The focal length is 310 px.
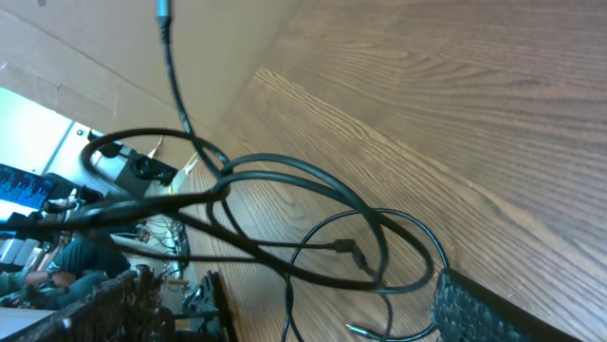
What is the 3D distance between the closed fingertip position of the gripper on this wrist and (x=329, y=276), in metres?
0.302

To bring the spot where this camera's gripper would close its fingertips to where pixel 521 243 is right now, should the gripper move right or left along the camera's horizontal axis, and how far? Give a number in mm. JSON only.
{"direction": "right", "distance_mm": 186}

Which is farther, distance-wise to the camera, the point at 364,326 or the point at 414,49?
the point at 414,49

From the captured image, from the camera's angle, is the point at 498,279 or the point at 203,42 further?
the point at 203,42

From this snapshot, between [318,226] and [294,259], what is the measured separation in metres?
0.060

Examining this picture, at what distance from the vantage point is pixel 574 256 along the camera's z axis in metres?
0.232

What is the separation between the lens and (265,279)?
46.6 cm

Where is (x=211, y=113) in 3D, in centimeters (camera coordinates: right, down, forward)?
(-24.5, -15.2, 83.6)

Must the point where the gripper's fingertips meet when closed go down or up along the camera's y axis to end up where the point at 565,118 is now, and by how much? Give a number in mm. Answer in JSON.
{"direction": "up", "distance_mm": 80}

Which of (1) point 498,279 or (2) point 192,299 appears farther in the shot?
(2) point 192,299

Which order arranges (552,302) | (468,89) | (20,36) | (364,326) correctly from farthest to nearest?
(20,36) → (468,89) → (364,326) → (552,302)

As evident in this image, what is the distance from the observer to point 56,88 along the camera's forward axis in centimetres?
67.5

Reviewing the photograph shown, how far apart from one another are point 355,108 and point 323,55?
7.61 inches

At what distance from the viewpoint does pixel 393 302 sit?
1.032 ft

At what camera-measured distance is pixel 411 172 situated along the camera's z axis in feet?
1.191

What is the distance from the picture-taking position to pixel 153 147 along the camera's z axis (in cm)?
81.0

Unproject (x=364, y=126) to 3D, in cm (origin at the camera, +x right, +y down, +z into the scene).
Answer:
(9.2, -6.2, 44.9)

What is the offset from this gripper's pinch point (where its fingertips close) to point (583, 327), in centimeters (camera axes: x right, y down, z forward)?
(19.7, 7.5, 11.9)

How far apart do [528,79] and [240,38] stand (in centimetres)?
66.1

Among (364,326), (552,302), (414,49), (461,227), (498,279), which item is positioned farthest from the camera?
(414,49)

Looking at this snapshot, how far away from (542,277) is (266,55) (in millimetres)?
759

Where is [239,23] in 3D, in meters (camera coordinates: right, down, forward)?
(-0.155, -0.368, 0.773)

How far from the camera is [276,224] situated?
0.502m

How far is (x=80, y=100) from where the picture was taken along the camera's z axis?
27.60 inches

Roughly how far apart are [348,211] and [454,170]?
139 millimetres

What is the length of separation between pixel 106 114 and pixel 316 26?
0.538m

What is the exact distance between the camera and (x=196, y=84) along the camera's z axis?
2.595 ft
